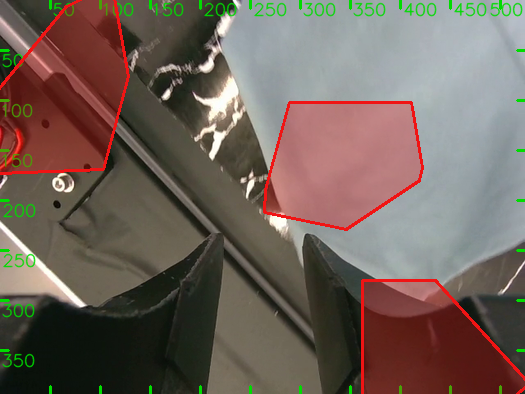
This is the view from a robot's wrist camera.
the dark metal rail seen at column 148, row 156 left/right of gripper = Left.
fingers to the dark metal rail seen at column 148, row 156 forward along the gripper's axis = 84 millimeters.
